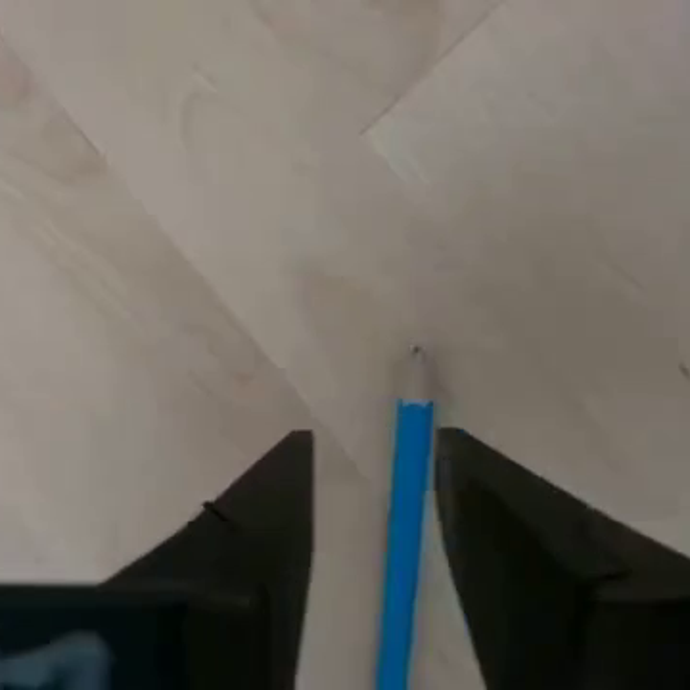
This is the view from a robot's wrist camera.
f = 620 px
**Move the end effector until it points at the pen @ (411, 501) — how far in each direction, sideways and vertical?
[1] right: 0.010 metres, up: 0.021 metres [2] right: 0.010 metres, down: 0.021 metres**
2

**Distance from the jaw tips to the pen @ (411, 501) along the approach axis?**
0.015 metres.

